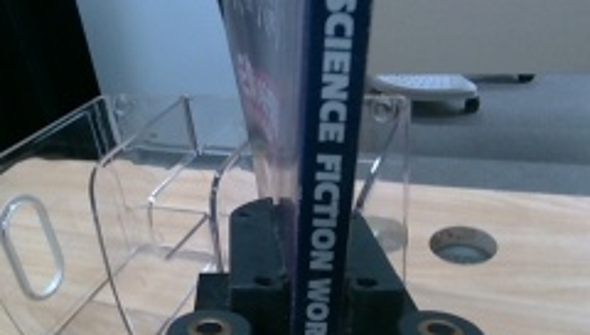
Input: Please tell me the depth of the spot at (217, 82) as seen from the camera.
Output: 5.8 ft
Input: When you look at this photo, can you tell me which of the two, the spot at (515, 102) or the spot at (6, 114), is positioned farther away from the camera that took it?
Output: the spot at (515, 102)
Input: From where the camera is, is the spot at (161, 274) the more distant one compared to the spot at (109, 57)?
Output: no
